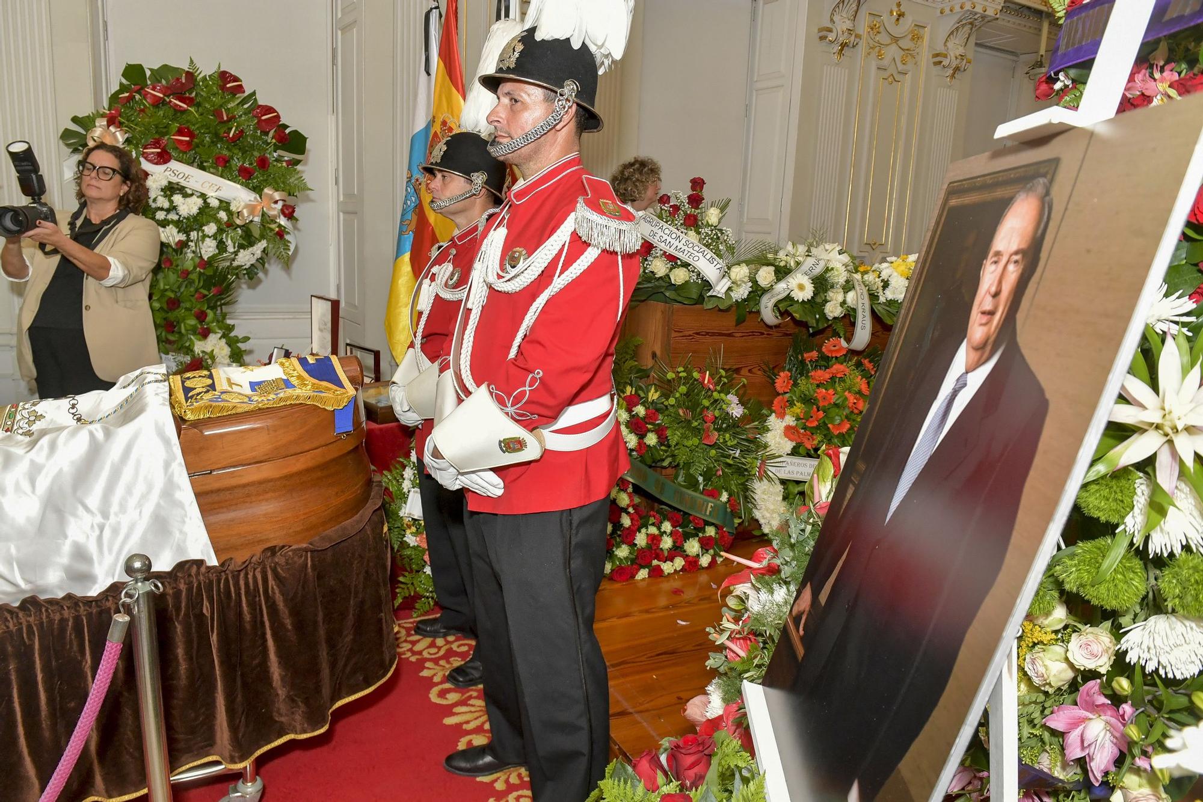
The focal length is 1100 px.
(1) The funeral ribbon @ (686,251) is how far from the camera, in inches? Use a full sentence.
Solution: The camera is separated from the funeral ribbon @ (686,251) by 160.2 inches.
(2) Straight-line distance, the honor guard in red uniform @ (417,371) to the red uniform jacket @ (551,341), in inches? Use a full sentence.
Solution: Taking depth into account, the honor guard in red uniform @ (417,371) and the red uniform jacket @ (551,341) are 43.2 inches apart.
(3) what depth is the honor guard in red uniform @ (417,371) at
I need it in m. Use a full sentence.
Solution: Relative to the camera, the honor guard in red uniform @ (417,371) sits at a depth of 3.584 meters.
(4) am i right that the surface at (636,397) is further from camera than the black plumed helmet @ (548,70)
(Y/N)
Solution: Y
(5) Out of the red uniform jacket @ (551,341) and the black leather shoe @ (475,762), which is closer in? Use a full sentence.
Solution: Of the red uniform jacket @ (551,341) and the black leather shoe @ (475,762), nearest the camera position is the red uniform jacket.
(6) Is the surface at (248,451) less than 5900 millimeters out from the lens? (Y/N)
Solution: Y
